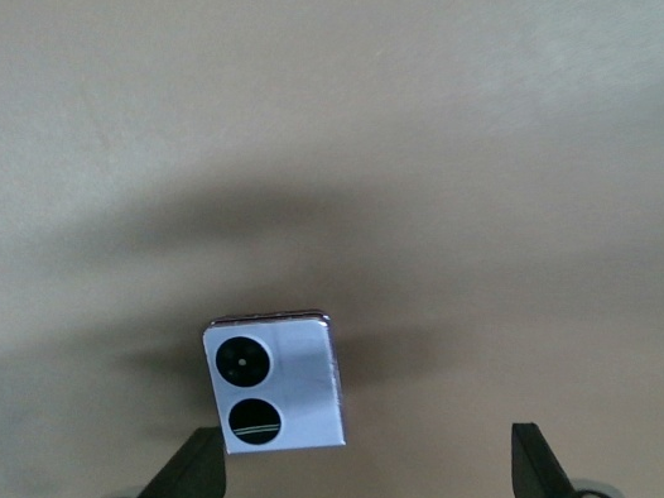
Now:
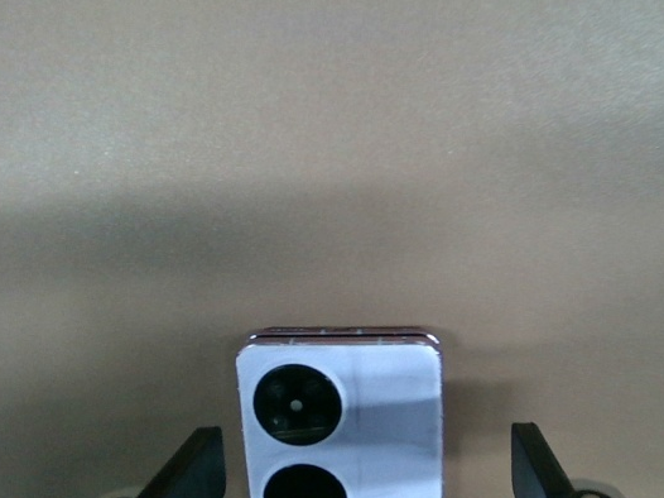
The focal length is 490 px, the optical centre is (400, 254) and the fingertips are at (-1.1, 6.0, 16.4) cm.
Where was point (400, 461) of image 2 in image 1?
[310, 393]
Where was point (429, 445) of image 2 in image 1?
[326, 381]
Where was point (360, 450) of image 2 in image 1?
[284, 387]
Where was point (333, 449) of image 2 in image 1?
[268, 388]
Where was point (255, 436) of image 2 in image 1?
[219, 383]
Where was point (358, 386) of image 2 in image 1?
[279, 347]
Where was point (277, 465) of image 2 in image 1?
[235, 401]
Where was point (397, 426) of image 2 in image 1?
[305, 370]
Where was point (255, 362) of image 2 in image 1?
[214, 337]
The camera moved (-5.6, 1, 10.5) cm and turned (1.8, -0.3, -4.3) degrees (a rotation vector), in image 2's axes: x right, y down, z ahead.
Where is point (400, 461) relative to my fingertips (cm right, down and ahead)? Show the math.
Match in image 1: (310, 393)
Lens distortion: small
Without the rotation = (310, 393) rotated by (-1.8, 0.3, 4.3) degrees = (301, 402)
Shift in x = 301 - 400 = -99 px
Pixels from centre = 301 - 400 = -99 px
Depth = (focal length · move right - pixels from centre · move ahead) / shift = (490 · (-5.6) - (-99) · 10.5) / (-99) = (-2744 - (-1039.5)) / (-99) = -1704.5 / (-99) = 17.2 cm
Right of the camera = (x - centre x) · depth / focal length = (400 - 400) · 17.2 / 490 = 0.0 cm
Down from the camera = (y - centre y) · depth / focal length = (461 - 254) · 17.2 / 490 = 7.3 cm
From the fingertips = (right, down, depth) - fingertips = (0.0, 7.3, 17.2) - (-1.1, 6.0, 16.4) = (1.1, 1.3, 0.8) cm
Between the fingers? maybe
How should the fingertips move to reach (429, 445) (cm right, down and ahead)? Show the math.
Match in image 1: (326, 381)
Lens distortion: small
Without the rotation = (326, 381) rotated by (-1.8, 0.3, 4.3) degrees = (318, 392)
Shift in x = 318 - 429 = -111 px
Pixels from centre = 318 - 400 = -82 px
Depth = (focal length · move right - pixels from centre · move ahead) / shift = (490 · (-5.6) - (-82) · 10.5) / (-111) = (-2744 - (-861)) / (-111) = -1883 / (-111) = 17.0 cm
Right of the camera = (x - centre x) · depth / focal length = (429 - 400) · 17.0 / 490 = 1.0 cm
Down from the camera = (y - centre y) · depth / focal length = (445 - 254) · 17.0 / 490 = 6.6 cm
From the fingertips = (right, down, depth) - fingertips = (1.0, 6.6, 17.0) - (-1.1, 6.0, 16.4) = (2.1, 0.6, 0.6) cm
Between the fingers? maybe
